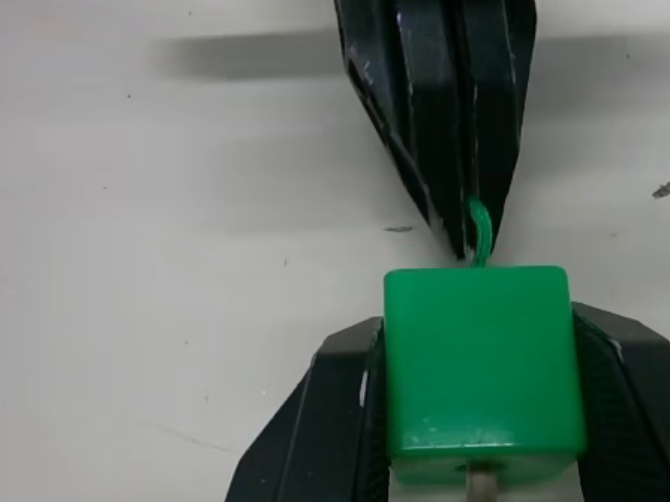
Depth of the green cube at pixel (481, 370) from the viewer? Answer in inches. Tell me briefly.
The z-distance from the camera to the green cube at pixel (481, 370) is 3.3 inches.
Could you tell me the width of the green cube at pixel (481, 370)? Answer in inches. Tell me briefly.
Edge to edge, the green cube at pixel (481, 370) spans 1.0 inches.
